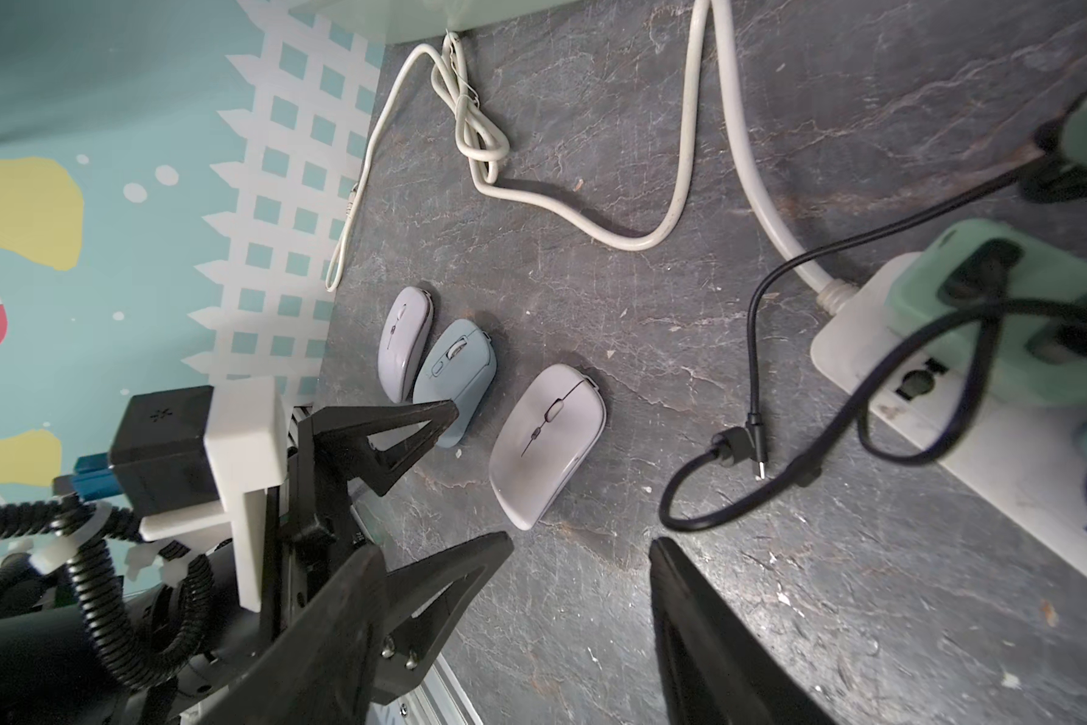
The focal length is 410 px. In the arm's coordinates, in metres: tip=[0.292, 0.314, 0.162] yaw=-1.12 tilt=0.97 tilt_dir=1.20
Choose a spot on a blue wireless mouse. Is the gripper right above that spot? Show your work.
Blue wireless mouse: at (458, 370)
Going straight down, the gripper lands at: (733, 502)
Offset right in the image ≈ -0.182 m
Offset up in the image ≈ 0.075 m
Image right, in the arm's axes = (cos(yaw), sin(yaw)) = (cos(-1.12), sin(-1.12)) = (0.436, -0.900)
Image up, in the arm's axes = (-sin(yaw), cos(yaw)) = (0.900, 0.436)
Move = offset right · image right + offset up · image up = -0.182 · (0.436, -0.900) + 0.075 · (0.900, 0.436) = (-0.012, 0.197) m
Target = tip + move = (0.292, 0.314) + (-0.012, 0.197) = (0.280, 0.511) m
Length of the move = √((-0.012)² + 0.197²) = 0.197 m
Lined up (within 0.02 m)? 0.197 ≥ 0.02, so no
